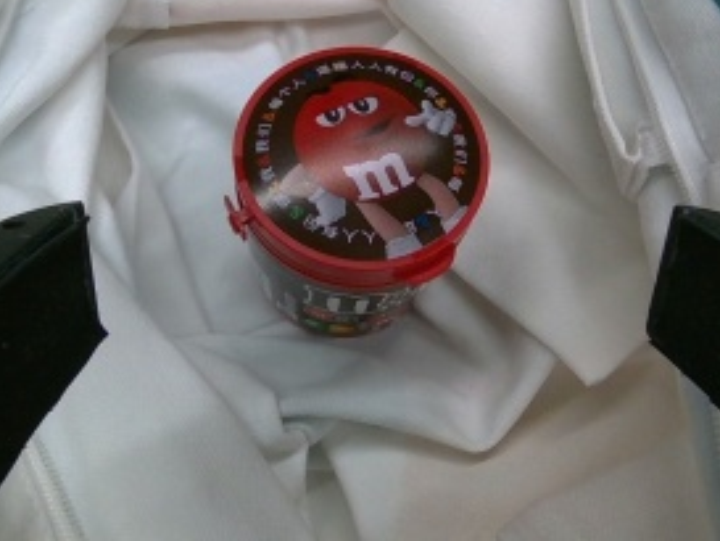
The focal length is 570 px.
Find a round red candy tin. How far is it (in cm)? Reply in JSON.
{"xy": [362, 149], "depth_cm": 14.1}
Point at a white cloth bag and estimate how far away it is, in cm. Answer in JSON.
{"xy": [85, 27], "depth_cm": 19.1}
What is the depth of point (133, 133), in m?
0.235
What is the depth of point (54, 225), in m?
0.082
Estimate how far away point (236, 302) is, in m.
0.211
